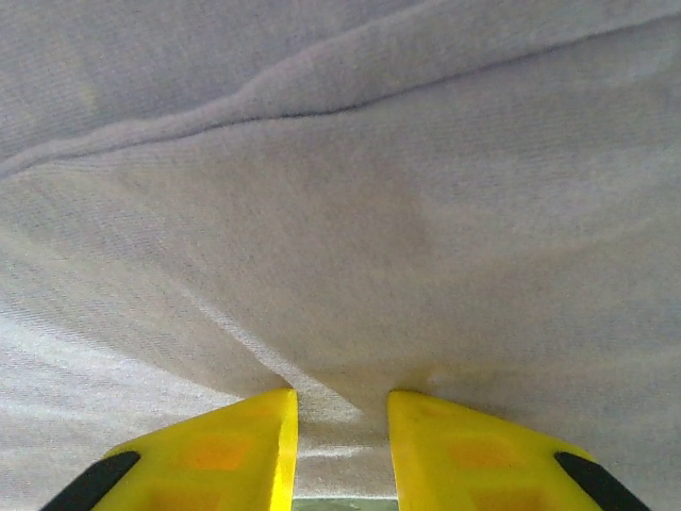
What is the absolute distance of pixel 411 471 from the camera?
0.241ft

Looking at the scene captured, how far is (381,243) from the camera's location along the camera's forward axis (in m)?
0.070

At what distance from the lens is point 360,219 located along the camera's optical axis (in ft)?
0.223

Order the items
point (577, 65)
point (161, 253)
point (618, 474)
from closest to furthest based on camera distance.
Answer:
point (577, 65) < point (161, 253) < point (618, 474)

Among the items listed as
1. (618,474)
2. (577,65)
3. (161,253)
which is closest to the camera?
(577,65)

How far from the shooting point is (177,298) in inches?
3.29

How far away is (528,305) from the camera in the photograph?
7.4 centimetres

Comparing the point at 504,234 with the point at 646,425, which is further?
the point at 646,425

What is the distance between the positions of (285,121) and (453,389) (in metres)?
0.065

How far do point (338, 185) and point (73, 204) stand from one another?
0.157ft

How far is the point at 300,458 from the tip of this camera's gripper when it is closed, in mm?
32

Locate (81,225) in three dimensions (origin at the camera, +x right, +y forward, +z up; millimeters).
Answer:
(-48, 76, 5)

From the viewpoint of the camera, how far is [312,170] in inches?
2.52

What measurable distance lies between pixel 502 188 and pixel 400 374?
0.046m

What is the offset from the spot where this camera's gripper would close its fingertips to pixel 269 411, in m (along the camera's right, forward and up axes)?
(-0.015, -0.015, 0.005)

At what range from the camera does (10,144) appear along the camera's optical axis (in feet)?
0.222

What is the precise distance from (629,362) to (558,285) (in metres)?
0.025

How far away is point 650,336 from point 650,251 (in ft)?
0.065

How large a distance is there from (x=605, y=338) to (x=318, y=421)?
0.066m

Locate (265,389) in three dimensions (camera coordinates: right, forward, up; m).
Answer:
(-0.019, 0.097, -0.032)

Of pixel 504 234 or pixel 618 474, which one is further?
pixel 618 474

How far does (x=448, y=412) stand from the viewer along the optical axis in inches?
3.06

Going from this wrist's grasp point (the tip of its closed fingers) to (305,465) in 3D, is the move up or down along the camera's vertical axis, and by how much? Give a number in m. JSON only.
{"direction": "down", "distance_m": 0.025}

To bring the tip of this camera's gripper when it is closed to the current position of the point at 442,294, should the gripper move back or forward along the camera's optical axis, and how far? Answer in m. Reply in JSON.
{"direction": "back", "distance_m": 0.018}

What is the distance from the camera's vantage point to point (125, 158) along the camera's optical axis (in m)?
0.067

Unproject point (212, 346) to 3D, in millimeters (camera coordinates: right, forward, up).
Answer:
(-29, 91, -21)

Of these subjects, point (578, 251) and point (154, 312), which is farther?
point (154, 312)
